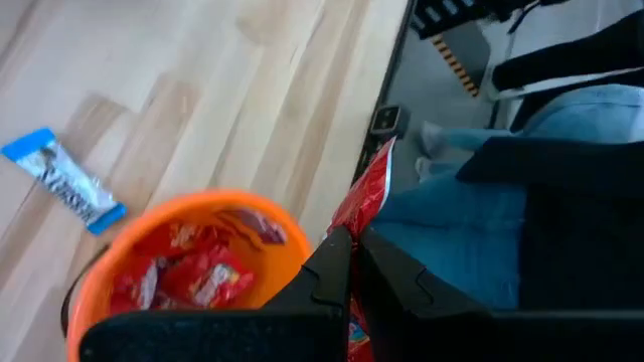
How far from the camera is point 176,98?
0.332 meters

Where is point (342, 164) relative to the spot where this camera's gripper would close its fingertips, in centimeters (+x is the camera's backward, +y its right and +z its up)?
(-35.5, 1.5, 4.7)

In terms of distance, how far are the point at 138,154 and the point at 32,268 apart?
0.125 meters

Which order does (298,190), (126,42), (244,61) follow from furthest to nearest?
(298,190) → (244,61) → (126,42)

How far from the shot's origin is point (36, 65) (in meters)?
0.267

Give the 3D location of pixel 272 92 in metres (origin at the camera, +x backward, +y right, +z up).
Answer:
(-0.398, -0.064, 0.113)

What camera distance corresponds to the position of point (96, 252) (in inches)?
11.44

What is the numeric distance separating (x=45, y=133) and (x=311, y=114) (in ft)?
0.901

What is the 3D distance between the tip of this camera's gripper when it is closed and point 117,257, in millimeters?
146

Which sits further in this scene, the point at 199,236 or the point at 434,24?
the point at 434,24

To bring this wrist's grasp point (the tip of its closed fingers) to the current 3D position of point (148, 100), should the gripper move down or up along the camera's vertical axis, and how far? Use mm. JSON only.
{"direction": "up", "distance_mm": 101}

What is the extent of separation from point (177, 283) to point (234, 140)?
16.3 cm

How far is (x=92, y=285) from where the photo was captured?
179 mm

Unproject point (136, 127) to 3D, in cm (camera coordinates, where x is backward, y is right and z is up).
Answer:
(-31.0, -18.1, 5.5)

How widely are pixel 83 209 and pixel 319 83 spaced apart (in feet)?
0.994

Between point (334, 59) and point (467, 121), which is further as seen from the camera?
point (467, 121)

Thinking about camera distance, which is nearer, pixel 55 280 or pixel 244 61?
pixel 55 280

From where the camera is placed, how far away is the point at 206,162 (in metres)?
0.350

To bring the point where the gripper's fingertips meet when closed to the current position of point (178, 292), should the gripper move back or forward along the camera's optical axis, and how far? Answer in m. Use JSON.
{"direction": "forward", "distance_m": 0.178}

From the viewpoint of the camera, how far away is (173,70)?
330 millimetres

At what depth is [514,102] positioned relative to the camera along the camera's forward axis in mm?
2522

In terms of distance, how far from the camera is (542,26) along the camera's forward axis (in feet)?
9.166

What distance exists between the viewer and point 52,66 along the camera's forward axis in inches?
10.75

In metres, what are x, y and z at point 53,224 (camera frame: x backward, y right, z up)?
(-0.273, -0.230, -0.034)

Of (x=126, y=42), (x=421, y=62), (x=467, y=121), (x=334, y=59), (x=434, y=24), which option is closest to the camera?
(x=126, y=42)

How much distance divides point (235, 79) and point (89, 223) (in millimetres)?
206

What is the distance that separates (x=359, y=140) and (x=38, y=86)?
0.361 m
